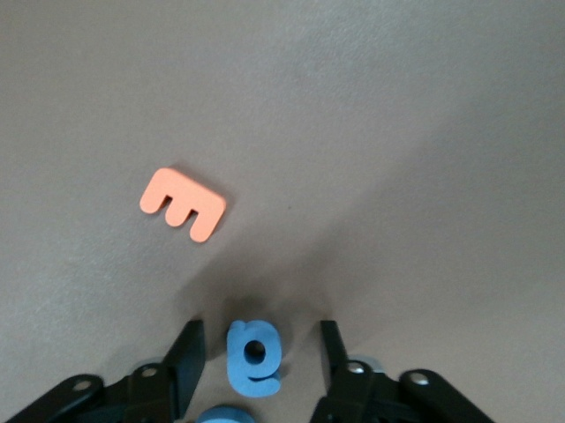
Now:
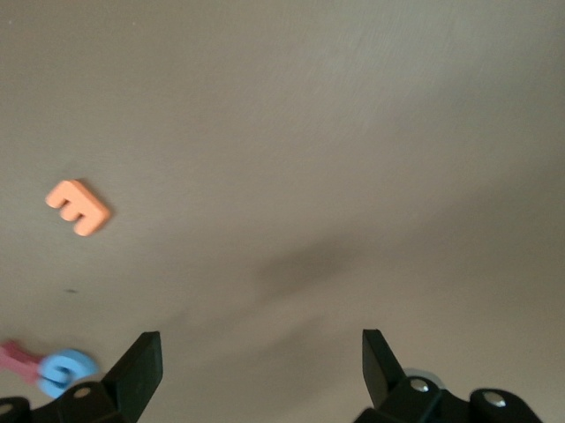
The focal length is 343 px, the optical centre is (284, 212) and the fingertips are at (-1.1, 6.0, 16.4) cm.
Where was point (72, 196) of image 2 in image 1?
[174, 188]
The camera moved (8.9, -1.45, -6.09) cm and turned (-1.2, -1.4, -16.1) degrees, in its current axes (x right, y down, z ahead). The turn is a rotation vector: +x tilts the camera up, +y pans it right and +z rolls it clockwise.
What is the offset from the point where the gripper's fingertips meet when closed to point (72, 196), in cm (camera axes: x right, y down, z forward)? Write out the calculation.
Same point in image 1: (174, 188)
Lens distortion: small
Without the rotation = (174, 188) rotated by (1.2, 1.4, 16.1) degrees = (195, 153)
Parallax in x = 195 − 72 = 123 px
Pixels from centre = 195 − 284 = -89 px
Depth = (focal length × move right − pixels from centre × move ahead) ÷ parallax = (343 × 8.9 − (-89) × (-6.09)) ÷ 123 = (3052.7 − 542.01) ÷ 123 = 2510.69 ÷ 123 = 20.4 cm
Right of the camera = (x − centre x) × depth ÷ focal length = (72 − 284) × 20.4 ÷ 343 = -12.6 cm
Down from the camera = (y − centre y) × depth ÷ focal length = (196 − 212) × 20.4 ÷ 343 = -1.0 cm
Offset = (right, down, depth) − fingertips = (-12.6, -1.0, 20.4) − (-1.1, 6.0, 16.4) = (-11.5, -7.0, 4.0) cm
Between the fingers? no
